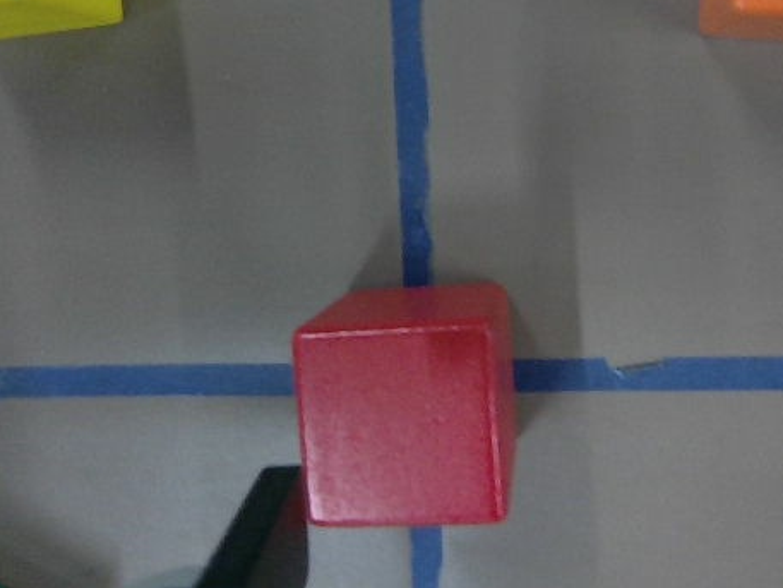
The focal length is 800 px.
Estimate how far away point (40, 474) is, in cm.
25.3
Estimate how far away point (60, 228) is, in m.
0.246
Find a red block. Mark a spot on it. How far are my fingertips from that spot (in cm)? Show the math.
Where the fingertips would meet: pixel (541, 479), depth ~ 16.0 cm
Red block: pixel (405, 371), depth ~ 18.9 cm
Forward = object depth - fingertip depth = 18.9 - 16.0 = 2.9 cm
Right of the fingertips ~ -3.0 cm
Down from the fingertips ~ -1.5 cm
Distance = sqrt(forward**2 + right**2 + down**2) = sqrt(2.9**2 + (-3.0)**2 + (-1.5)**2) = 4.4 cm
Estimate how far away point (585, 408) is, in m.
0.234
